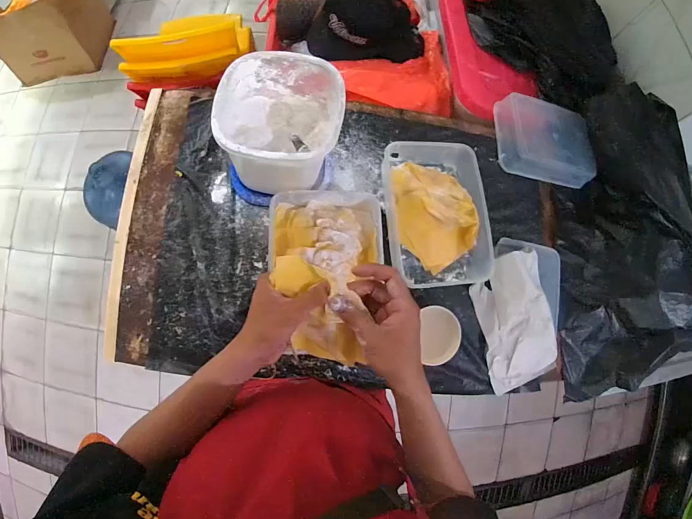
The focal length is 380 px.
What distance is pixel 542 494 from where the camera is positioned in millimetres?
1442

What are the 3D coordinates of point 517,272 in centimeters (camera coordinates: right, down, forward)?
(29.8, 2.2, 60.3)

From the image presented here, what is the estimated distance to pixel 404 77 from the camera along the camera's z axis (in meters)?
0.801

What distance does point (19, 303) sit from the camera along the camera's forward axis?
4.020ft

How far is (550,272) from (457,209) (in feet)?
0.796

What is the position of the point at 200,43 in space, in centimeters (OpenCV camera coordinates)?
(-31.6, -47.9, 68.6)

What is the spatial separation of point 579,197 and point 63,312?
6.030 feet

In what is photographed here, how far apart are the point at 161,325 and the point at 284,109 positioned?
1.316 ft

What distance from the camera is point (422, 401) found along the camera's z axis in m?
0.382

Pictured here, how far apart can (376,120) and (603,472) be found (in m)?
2.353

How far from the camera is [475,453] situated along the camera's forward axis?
4.829 ft

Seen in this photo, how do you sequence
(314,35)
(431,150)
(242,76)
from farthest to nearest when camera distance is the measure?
(314,35), (431,150), (242,76)

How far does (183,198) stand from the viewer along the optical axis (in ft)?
1.933

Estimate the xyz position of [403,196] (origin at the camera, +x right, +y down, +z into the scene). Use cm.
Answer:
(9.6, -10.6, 62.2)

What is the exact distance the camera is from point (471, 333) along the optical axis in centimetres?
62.1

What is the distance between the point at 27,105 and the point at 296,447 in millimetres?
2211

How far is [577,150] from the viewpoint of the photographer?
2.170 ft

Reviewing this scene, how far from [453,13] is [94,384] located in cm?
177.2

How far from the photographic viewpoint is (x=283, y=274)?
38.8cm

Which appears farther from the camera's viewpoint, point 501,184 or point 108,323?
point 501,184

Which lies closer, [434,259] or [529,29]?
[434,259]

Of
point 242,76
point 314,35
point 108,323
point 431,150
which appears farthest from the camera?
point 314,35

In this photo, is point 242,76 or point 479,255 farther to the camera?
point 479,255
